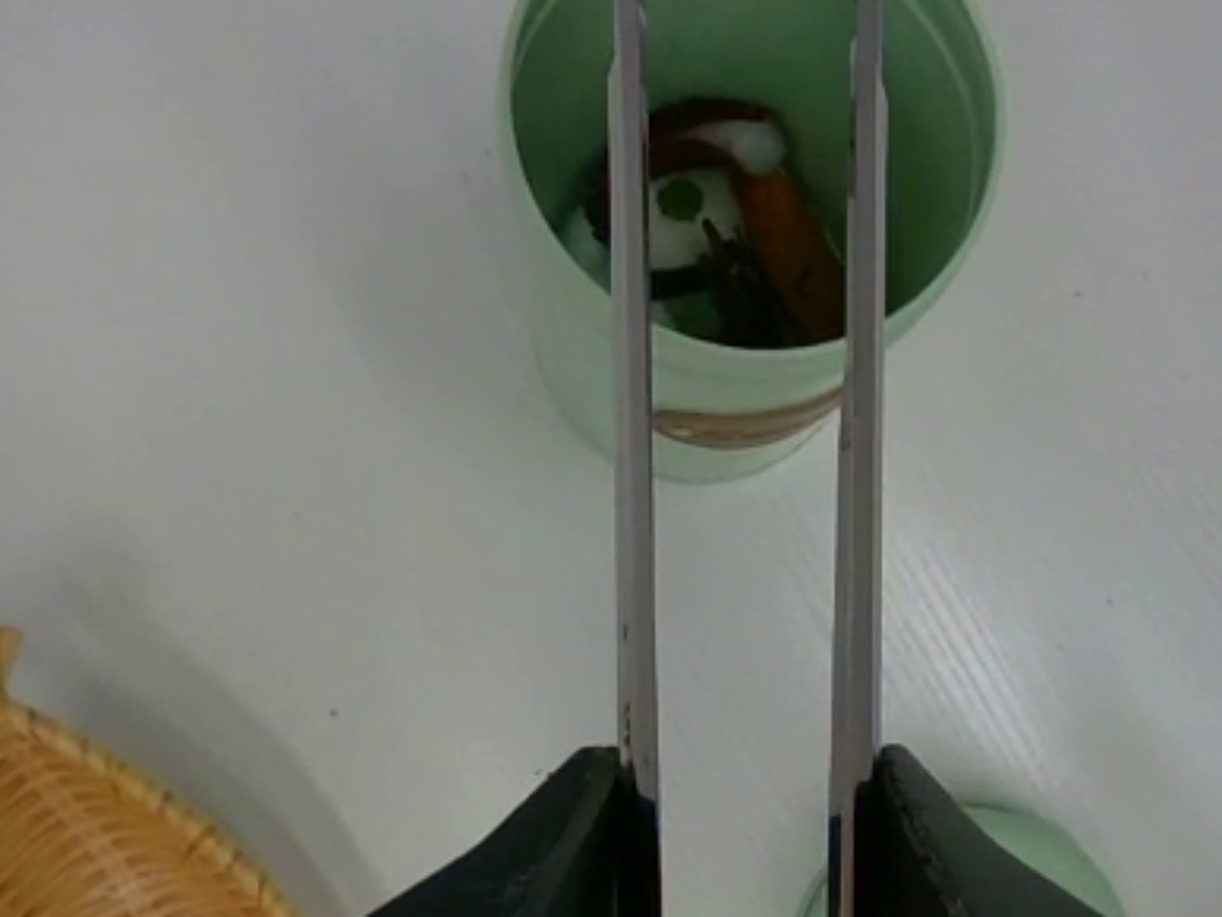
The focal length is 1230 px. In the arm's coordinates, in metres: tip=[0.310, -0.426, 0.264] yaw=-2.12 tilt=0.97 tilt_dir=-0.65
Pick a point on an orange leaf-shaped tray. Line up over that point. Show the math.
Orange leaf-shaped tray: at (92, 877)
Going straight down, the gripper lands at: (649, 754)
Error right in the picture ≈ -0.164 m
Error up in the picture ≈ -0.035 m
Picture right, in the arm's axes = (cos(yaw), sin(yaw)) = (cos(-2.12), sin(-2.12)) = (-0.522, -0.853)
Picture up, in the arm's axes = (-sin(yaw), cos(yaw)) = (0.853, -0.522)
Move = error right × picture right + error up × picture up = -0.164 × (-0.522, -0.853) + (-0.035) × (0.853, -0.522) = (0.056, 0.158) m
Target = tip + move = (0.310, -0.426) + (0.056, 0.158) = (0.366, -0.268) m
Distance to move = √(0.056² + 0.158²) = 0.168 m
Lined up before moving (within 0.02 m)? 0.168 ≥ 0.02, so no
